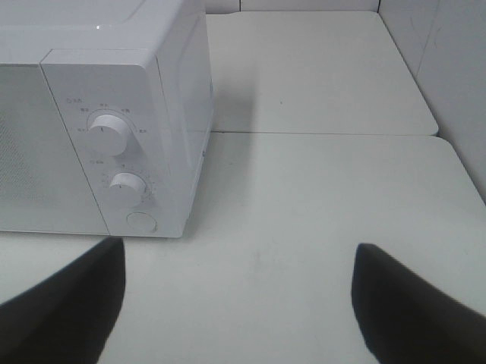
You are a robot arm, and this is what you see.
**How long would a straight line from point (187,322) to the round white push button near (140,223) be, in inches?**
5.0 inches

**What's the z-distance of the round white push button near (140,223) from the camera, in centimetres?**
45.7 centimetres

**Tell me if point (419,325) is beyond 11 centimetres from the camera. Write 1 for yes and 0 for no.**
0

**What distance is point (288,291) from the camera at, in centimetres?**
42.9 centimetres

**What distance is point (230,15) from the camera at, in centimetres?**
102.7 centimetres

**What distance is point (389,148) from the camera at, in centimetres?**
60.3 centimetres

